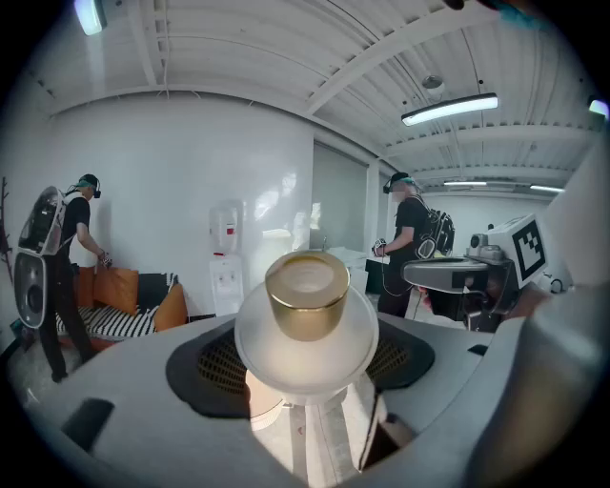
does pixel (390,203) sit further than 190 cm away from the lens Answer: yes
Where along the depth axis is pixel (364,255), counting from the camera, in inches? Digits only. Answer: 80.9
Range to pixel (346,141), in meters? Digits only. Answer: 2.186
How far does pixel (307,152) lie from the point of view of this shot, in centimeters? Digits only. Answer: 186.9
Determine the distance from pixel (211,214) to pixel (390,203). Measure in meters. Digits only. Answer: 3.977
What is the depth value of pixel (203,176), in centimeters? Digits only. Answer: 126.9
